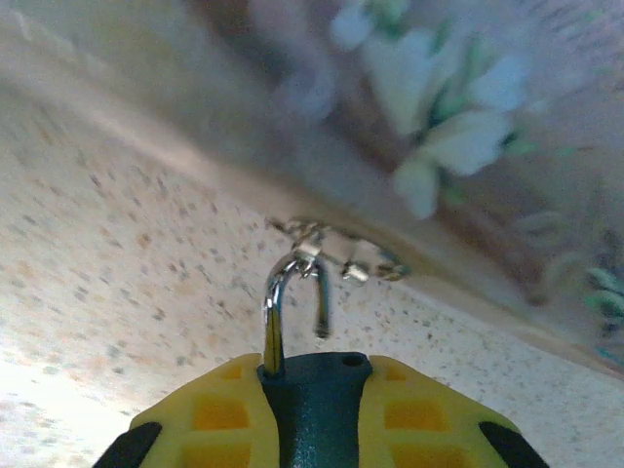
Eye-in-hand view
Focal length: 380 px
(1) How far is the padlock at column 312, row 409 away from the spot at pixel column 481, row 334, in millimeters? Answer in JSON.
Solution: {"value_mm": 119}
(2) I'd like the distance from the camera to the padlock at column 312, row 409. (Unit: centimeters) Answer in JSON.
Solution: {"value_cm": 7.4}
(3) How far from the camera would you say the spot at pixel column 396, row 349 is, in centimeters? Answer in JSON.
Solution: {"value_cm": 15.4}
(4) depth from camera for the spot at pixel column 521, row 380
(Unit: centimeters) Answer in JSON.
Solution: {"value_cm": 17.5}
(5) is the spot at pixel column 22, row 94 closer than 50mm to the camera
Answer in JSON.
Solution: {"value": false}
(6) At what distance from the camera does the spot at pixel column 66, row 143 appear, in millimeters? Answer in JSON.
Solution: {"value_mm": 116}
